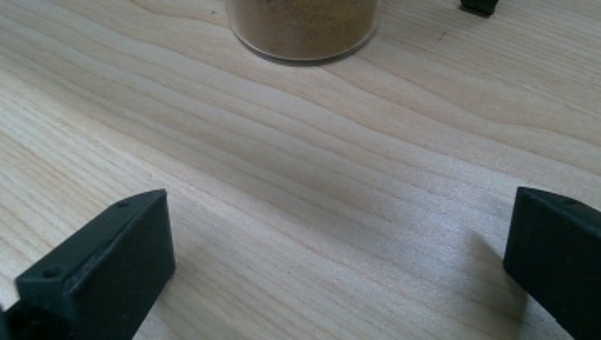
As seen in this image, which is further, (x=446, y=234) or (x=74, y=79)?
(x=74, y=79)

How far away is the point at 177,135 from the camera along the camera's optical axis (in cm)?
10.3

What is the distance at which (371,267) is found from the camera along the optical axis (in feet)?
0.275

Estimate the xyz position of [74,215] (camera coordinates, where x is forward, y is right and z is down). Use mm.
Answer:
(91, -57, 12)

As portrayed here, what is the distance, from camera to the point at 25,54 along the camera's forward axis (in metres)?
0.120

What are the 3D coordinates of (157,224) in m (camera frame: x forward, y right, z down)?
(0.070, -0.027, 0.010)

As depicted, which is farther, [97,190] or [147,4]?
[147,4]

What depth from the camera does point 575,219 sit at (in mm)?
61

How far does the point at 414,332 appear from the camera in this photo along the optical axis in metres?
0.077

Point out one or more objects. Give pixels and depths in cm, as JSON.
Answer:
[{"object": "spice jar", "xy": [304, 17], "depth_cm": 10.0}]

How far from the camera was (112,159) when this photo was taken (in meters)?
0.100

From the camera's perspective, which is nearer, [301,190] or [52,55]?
[301,190]

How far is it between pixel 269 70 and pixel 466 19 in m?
0.070

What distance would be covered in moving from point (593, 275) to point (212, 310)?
0.237 ft

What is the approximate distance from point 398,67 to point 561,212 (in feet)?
0.215

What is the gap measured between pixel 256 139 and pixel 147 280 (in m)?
0.048

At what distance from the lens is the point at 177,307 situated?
0.081 metres

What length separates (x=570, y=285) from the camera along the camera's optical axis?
6.2cm
